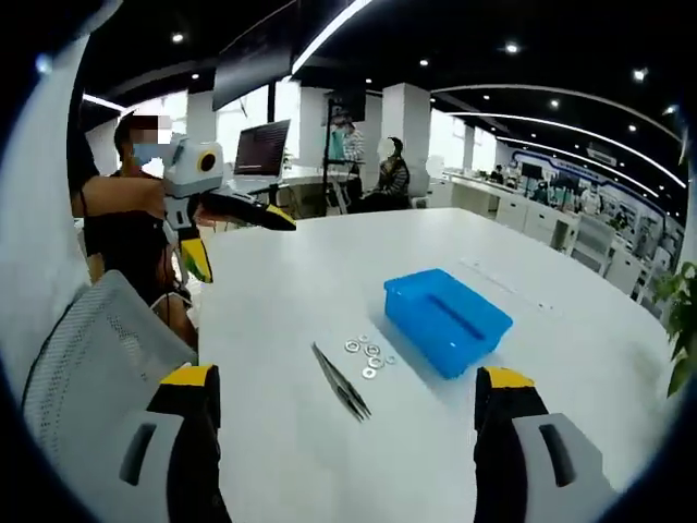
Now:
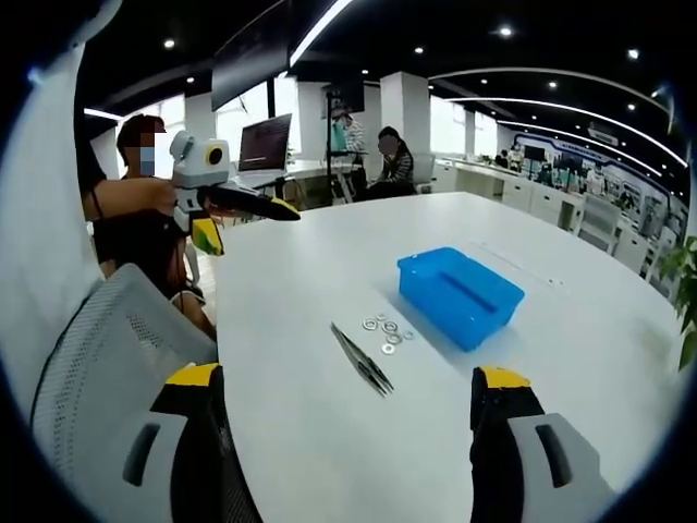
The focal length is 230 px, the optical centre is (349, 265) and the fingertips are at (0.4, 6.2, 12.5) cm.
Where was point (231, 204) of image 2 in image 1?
[224, 210]
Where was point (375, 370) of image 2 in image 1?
[354, 395]
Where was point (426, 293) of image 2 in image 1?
[412, 316]
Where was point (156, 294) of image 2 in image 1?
[139, 302]
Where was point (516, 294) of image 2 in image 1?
[504, 322]
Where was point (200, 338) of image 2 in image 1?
[181, 347]
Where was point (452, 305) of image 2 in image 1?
[437, 330]
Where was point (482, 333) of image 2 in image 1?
[466, 361]
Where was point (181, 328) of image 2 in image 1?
[162, 336]
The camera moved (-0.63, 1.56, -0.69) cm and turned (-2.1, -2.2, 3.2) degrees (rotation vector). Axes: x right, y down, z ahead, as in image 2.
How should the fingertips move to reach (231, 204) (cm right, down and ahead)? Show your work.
Match in image 1: (224, 210)
Lens distortion: too large to triangulate
Depth by eye ≈ 27.0 cm
Right of the camera ≈ -15.8 cm
Down from the camera ≈ -8.2 cm
Offset = (right, down, depth) - fingertips = (-15.8, -8.2, 27.0) - (0.4, 6.2, 12.5) = (-16.2, -14.4, 14.5) cm
Is that point where the fingertips would close? no
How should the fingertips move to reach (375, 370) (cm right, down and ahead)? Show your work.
Match in image 1: (354, 395)
Lens distortion: too large to triangulate
Depth by eye ≈ 23.1 cm
Right of the camera ≈ 2.8 cm
Down from the camera ≈ 11.4 cm
Offset = (right, down, depth) - fingertips = (2.8, 11.4, 23.1) - (0.4, 6.2, 12.5) = (2.4, 5.2, 10.6) cm
Is that point where the fingertips would close? no
